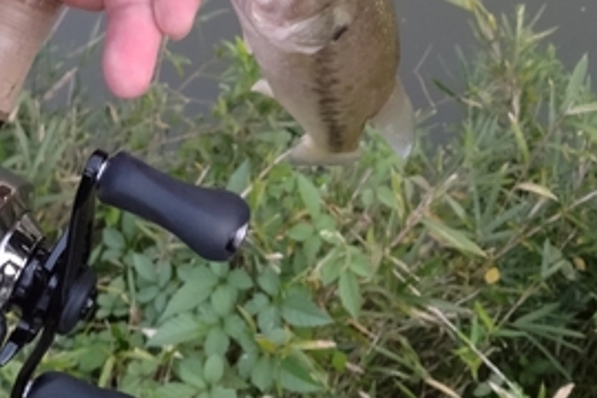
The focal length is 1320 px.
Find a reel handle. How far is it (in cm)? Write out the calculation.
Location: (175, 206)
Opposite edges: (100, 171), (244, 237)
Apparent span = sqrt((244 - 100)^2 + (237 - 171)^2) = 158 px
True span: about 4.5 cm
Distance from the camera = focal length * true span / apparent span = 1320 * 4.5 / 158 = 37.6 cm
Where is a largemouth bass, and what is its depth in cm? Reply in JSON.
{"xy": [323, 25], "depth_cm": 52.7}
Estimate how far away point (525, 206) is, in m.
0.54
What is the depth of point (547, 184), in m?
0.56
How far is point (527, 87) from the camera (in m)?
0.58
